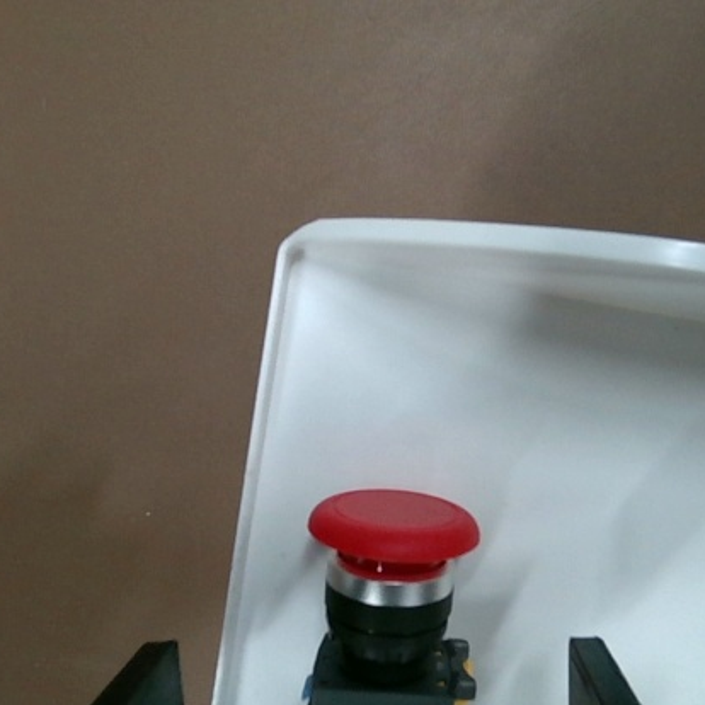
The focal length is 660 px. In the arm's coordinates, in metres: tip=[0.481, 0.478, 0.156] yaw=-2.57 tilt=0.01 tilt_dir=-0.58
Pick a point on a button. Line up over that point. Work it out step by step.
Button: at (385, 656)
Where the gripper would land: (376, 638)
Error right in the picture ≈ 0.002 m
Error up in the picture ≈ -0.004 m
Picture right, in the arm's axes = (cos(yaw), sin(yaw)) = (cos(-2.57), sin(-2.57)) = (-0.841, -0.541)
Picture up, in the arm's axes = (-sin(yaw), cos(yaw)) = (0.541, -0.841)
Move = error right · picture right + error up · picture up = 0.002 · (-0.841, -0.541) + (-0.004) · (0.541, -0.841) = (-0.004, 0.002) m
Goal = tip + move = (0.481, 0.478) + (-0.004, 0.002) = (0.477, 0.480) m
Length of the move = √((-0.004)² + 0.002²) = 0.004 m
Lined up before the move (within 0.02 m)? 0.004 < 0.02, so yes
